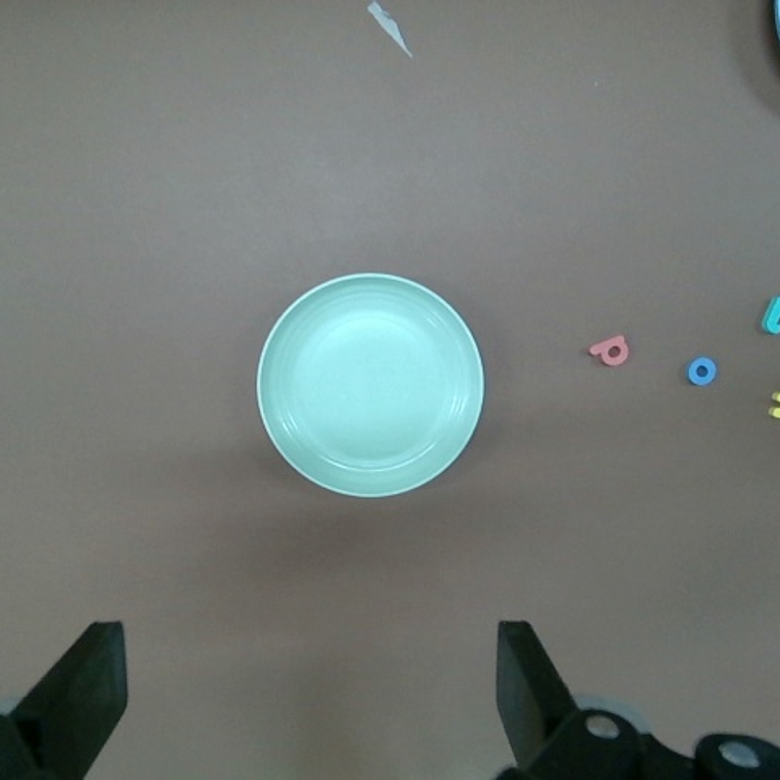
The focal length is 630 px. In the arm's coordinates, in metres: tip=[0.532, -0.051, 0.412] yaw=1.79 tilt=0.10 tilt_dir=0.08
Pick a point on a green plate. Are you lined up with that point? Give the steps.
Green plate: pixel (371, 381)
Spot straight below the gripper: (347, 381)
Gap right in the image ≈ 0.022 m
Gap up in the image ≈ 0.000 m
Image right, in the arm's axes = (cos(yaw), sin(yaw)) = (cos(1.79), sin(1.79)) = (-0.217, 0.976)
Image up, in the arm's axes = (-sin(yaw), cos(yaw)) = (-0.976, -0.217)
Move = gap right × image right + gap up × image up = 0.022 × (-0.217, 0.976) + 0.000 × (-0.976, -0.217) = (-0.005, 0.021) m
Goal = tip + move = (0.532, -0.051) + (-0.005, 0.021) = (0.527, -0.030) m
Length of the move = √((-0.005)² + 0.021²) = 0.022 m
Lined up (within 0.02 m)? 0.022 ≥ 0.02, so no
